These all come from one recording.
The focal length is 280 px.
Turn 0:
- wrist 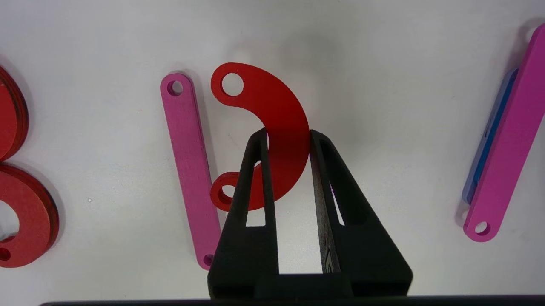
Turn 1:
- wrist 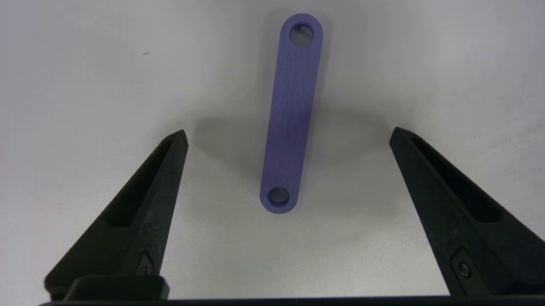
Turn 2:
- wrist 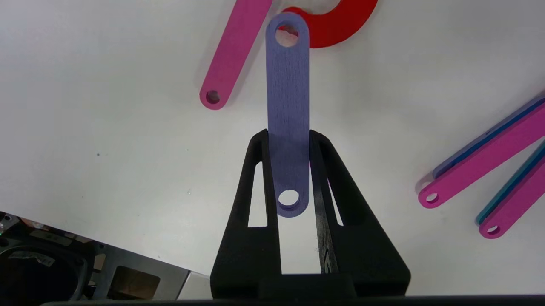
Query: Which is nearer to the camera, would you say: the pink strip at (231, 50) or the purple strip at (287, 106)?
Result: The purple strip is the nearer one.
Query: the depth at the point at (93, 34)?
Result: Estimated at 16.4 centimeters.
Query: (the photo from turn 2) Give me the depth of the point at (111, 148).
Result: That's 19.6 centimeters.
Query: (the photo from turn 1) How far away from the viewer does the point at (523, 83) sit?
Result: Somewhere near 11.9 centimeters.
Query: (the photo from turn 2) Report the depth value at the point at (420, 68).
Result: It's 17.4 centimeters away.
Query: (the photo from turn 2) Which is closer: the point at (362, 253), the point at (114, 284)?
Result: The point at (362, 253), it seems.
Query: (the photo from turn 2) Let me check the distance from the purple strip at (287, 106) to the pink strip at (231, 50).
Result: About 6.9 centimeters.
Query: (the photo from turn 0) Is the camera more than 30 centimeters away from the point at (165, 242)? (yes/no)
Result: no
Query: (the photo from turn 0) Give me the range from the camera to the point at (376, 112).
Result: Somewhere near 16.6 centimeters.
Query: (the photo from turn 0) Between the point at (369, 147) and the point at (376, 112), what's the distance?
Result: Best guess: 2.2 centimeters.
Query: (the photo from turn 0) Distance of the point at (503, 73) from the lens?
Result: Its depth is about 15.9 centimeters.
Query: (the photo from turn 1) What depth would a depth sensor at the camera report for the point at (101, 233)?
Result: It's roughly 7.3 centimeters from the lens.
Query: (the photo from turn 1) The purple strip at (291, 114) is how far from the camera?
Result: Its depth is about 12.1 centimeters.
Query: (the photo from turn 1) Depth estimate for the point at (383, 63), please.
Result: 12.1 centimeters or so.
